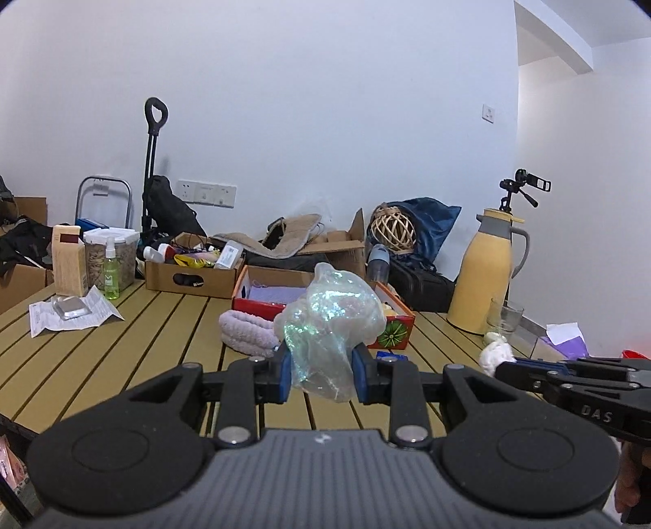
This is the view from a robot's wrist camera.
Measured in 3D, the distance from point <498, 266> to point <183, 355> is 27 inches.
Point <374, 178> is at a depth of 50 inches.
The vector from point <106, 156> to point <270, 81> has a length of 31 inches.
